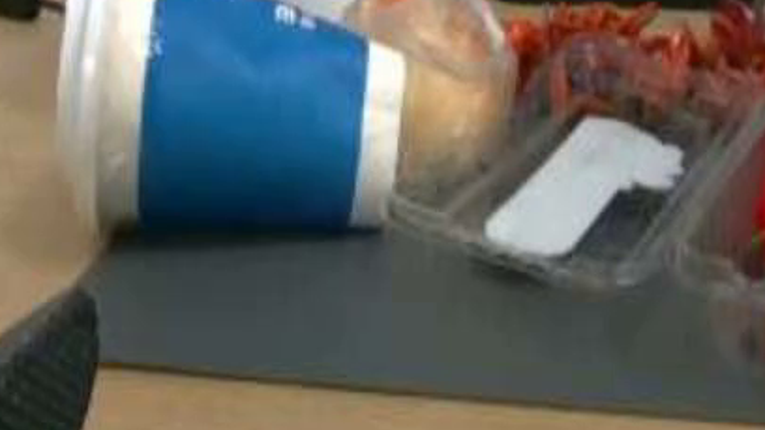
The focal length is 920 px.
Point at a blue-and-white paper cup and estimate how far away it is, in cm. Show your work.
Position in the image: (214, 109)
Edge pixels: (59, 80), (404, 80)
Size in pixels = 404 - 59 = 345 px
True size ≈ 11.9 cm
Depth = focal length × true size / size in pixels = 920 × 11.9 / 345 = 31.7 cm
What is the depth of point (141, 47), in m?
0.307
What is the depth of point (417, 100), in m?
0.362
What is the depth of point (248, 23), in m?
0.320
